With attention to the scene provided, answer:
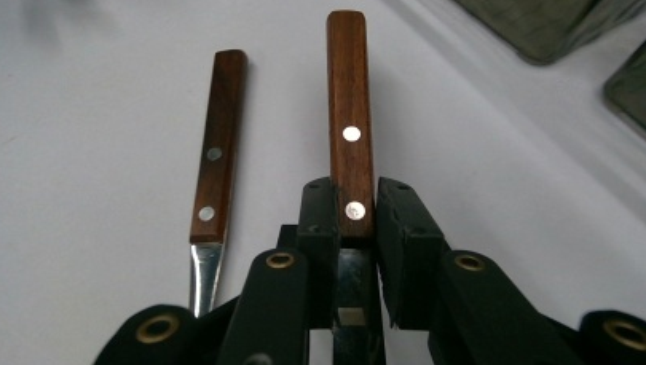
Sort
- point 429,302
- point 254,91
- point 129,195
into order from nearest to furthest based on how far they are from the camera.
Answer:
point 429,302 → point 129,195 → point 254,91

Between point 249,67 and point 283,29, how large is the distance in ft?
0.102

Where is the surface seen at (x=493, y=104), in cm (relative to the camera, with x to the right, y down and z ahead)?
(7.7, -3.5, 15.5)

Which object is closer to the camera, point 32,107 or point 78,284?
point 78,284

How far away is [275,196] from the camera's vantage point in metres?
0.142

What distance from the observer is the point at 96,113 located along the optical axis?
17.0 centimetres

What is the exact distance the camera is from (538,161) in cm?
14.1

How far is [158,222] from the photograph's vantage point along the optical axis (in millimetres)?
140

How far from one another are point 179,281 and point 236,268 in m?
0.022

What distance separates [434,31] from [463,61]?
0.024m

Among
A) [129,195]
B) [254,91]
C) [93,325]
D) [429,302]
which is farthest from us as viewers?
[254,91]

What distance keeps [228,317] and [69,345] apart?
9.7 cm

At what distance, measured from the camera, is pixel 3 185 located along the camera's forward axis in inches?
6.08

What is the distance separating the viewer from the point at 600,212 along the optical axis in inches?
5.12

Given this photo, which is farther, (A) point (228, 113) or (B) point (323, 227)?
(A) point (228, 113)

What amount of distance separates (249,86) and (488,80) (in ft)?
0.374

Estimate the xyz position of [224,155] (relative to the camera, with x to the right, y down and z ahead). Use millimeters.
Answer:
(-40, -11, 141)

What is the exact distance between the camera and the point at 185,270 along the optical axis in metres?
0.131

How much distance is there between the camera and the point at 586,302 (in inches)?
4.59

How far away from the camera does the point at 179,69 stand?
0.180 metres

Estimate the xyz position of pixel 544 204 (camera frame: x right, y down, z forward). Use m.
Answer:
(0.085, 0.009, 0.133)

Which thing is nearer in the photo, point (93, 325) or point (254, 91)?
point (93, 325)

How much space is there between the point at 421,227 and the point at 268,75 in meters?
0.127
